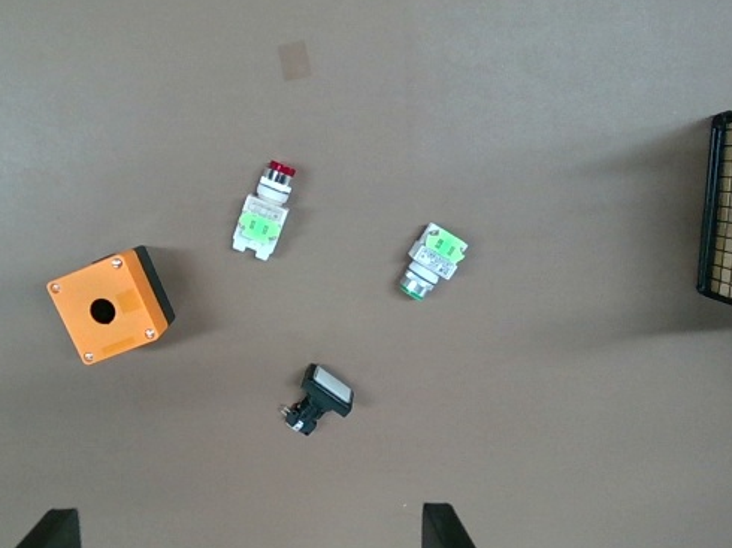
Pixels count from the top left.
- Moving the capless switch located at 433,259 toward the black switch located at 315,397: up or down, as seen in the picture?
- down
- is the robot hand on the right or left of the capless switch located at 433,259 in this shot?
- left
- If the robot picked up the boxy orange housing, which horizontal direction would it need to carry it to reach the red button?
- right
